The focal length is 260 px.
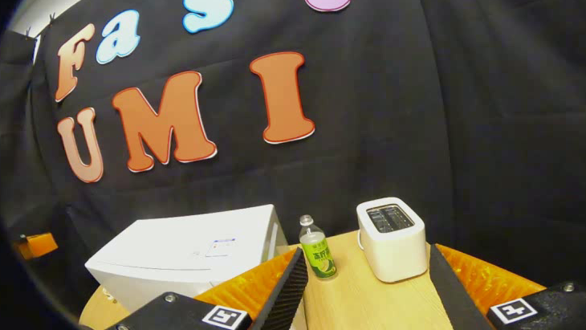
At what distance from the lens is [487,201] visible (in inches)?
28.37

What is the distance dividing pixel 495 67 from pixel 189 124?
100.4 cm

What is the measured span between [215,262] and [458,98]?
0.924m

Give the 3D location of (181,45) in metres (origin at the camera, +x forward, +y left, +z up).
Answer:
(0.724, 0.406, 0.424)

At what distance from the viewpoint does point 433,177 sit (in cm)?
87.8

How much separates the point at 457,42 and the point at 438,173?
576 mm

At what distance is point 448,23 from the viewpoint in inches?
26.10

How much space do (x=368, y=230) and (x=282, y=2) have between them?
84.1 centimetres

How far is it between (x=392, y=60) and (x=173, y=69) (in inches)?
29.86

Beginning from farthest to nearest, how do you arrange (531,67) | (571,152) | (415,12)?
(415,12) > (531,67) > (571,152)

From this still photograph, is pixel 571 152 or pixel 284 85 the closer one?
pixel 571 152

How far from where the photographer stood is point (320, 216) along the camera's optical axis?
900mm

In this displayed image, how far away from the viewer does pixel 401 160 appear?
86.5 cm

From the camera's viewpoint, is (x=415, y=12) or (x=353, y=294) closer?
(x=353, y=294)

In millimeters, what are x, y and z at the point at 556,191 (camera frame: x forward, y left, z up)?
(432, -721, -121)

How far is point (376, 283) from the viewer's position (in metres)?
0.562

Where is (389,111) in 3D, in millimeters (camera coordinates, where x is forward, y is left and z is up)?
(825, -333, 212)

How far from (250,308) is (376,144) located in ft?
2.739

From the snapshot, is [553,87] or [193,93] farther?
[193,93]

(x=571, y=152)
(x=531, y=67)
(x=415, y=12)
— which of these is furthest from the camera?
(x=415, y=12)

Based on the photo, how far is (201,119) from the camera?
0.786 m

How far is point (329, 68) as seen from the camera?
790 mm

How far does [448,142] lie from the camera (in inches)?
33.47
